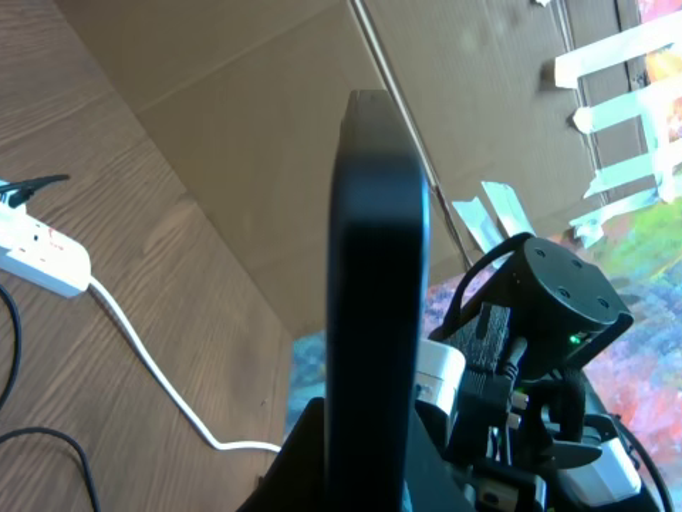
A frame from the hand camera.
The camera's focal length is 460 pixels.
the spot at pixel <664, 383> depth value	122 centimeters
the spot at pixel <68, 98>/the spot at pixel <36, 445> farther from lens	the spot at pixel <68, 98>
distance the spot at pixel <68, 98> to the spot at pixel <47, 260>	32 centimeters
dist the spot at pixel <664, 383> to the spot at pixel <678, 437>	25 centimeters
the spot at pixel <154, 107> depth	83 centimeters
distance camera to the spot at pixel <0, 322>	43 centimeters
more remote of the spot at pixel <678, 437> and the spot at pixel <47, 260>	the spot at pixel <678, 437>
